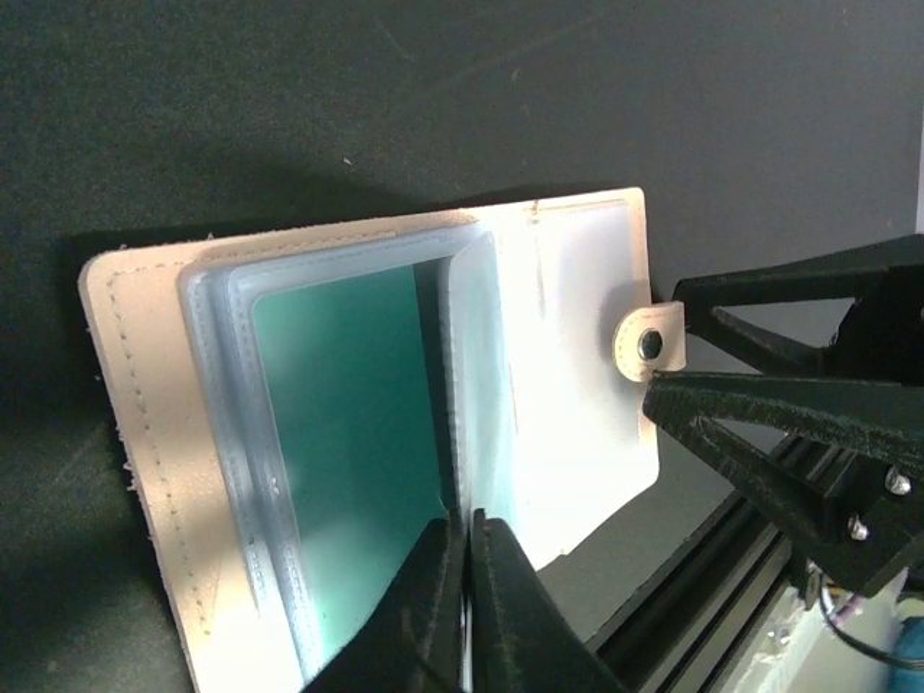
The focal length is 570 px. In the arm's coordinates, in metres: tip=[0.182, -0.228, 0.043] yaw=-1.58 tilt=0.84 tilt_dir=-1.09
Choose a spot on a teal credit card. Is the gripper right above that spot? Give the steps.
Teal credit card: pixel (347, 435)
Going straight down, the gripper lands at: (374, 505)
Offset right in the picture ≈ -0.006 m
Offset up in the picture ≈ 0.016 m
Picture right, in the arm's axes = (cos(yaw), sin(yaw)) = (cos(-1.58), sin(-1.58)) = (-0.009, -1.000)
Picture up, in the arm's axes = (-sin(yaw), cos(yaw)) = (1.000, -0.009)
Move = offset right * picture right + offset up * picture up = -0.006 * (-0.009, -1.000) + 0.016 * (1.000, -0.009) = (0.016, 0.006) m
Target = tip + move = (0.182, -0.228) + (0.016, 0.006) = (0.198, -0.222) m
Length of the move = sqrt(0.016^2 + 0.006^2) = 0.017 m
Lined up (within 0.02 m)? 0.017 < 0.02, so yes
